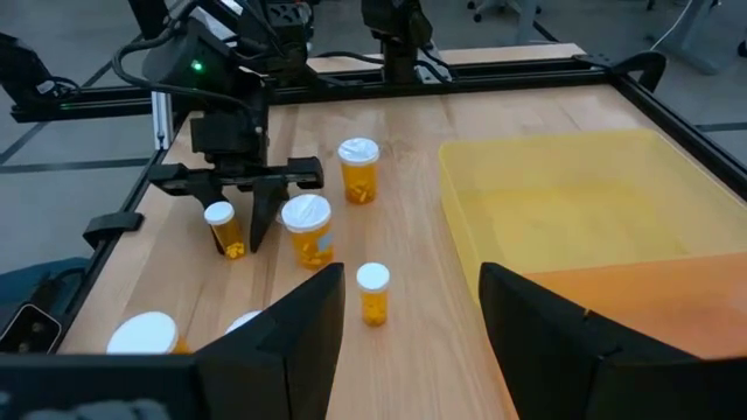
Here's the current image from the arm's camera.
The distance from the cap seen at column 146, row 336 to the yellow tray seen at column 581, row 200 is 45.6 cm.
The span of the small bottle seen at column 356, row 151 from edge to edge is 3.8 cm.
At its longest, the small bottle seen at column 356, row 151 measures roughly 7.6 cm.
